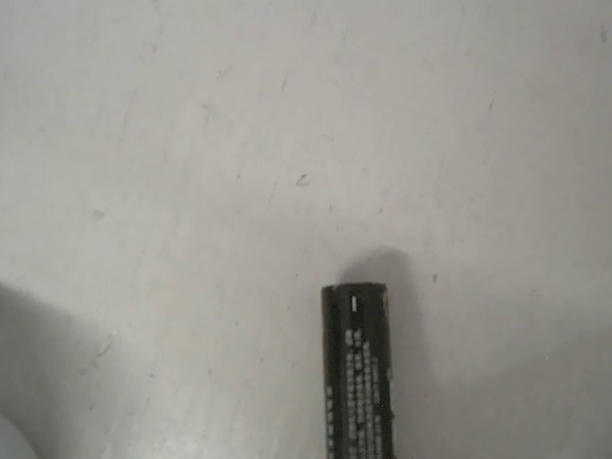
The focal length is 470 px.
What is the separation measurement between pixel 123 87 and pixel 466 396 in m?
0.103

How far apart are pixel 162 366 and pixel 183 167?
0.141 feet

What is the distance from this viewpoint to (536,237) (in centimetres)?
10.2

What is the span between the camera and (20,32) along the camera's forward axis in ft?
0.393

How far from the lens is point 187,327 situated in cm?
11.0

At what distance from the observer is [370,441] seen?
0.299 feet

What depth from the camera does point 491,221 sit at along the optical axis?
10.3 cm

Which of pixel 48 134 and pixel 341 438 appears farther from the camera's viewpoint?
pixel 48 134

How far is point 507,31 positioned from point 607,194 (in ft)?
0.134

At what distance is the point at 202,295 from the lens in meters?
0.110

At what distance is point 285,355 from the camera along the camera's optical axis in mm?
107

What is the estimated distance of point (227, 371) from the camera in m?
0.108

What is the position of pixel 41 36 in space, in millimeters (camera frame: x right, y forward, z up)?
(-64, 119, 44)

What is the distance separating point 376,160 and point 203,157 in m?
0.040

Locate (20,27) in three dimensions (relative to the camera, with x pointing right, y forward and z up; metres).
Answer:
(-0.069, 0.120, 0.046)

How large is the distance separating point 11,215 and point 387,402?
9.6 cm

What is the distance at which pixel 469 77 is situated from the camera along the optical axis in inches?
4.18

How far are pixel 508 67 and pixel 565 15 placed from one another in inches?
0.67

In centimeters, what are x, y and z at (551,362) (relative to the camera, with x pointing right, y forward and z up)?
(5.4, 10.0, -2.7)
